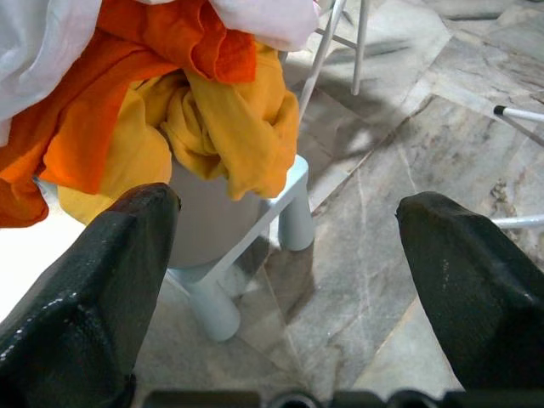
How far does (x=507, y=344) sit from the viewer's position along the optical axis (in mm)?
60

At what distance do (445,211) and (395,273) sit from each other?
2.505 ft

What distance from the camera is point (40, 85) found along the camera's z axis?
0.596ft

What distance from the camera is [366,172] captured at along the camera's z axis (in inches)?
37.03

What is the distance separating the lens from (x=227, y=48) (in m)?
0.212

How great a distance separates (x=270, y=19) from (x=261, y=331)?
646mm

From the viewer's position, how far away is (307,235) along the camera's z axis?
2.569ft

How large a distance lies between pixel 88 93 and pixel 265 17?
0.113m

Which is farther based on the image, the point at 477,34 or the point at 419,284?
the point at 477,34

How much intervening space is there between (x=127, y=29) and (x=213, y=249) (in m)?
0.329

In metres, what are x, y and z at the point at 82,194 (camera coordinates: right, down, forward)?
(-0.123, -0.006, 0.225)

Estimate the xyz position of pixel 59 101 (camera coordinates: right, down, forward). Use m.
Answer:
(-0.126, -0.061, 0.204)

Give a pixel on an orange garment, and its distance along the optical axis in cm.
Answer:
(102, 110), 20.0 cm

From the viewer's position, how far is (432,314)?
0.083 meters

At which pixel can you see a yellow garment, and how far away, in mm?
(229, 119), 225 mm

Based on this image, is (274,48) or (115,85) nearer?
(115,85)

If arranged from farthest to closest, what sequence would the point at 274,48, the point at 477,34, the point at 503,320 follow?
1. the point at 477,34
2. the point at 274,48
3. the point at 503,320

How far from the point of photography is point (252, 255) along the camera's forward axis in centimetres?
81.3

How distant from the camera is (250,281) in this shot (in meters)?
0.782
